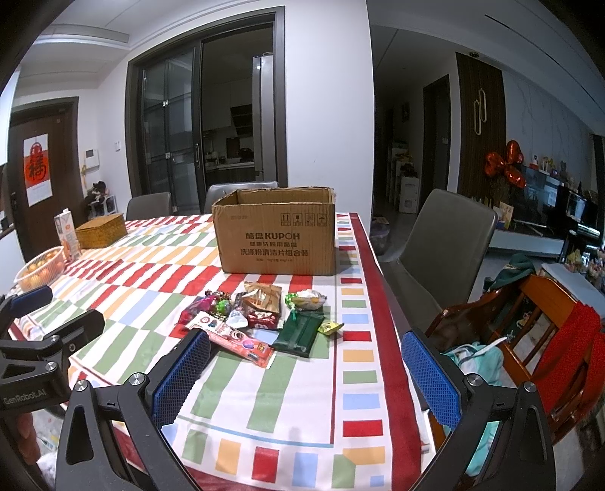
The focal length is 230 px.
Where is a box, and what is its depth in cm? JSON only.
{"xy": [276, 234], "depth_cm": 42.5}
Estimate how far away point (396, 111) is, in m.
3.547
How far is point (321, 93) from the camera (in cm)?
125.8
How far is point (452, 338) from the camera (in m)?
0.465
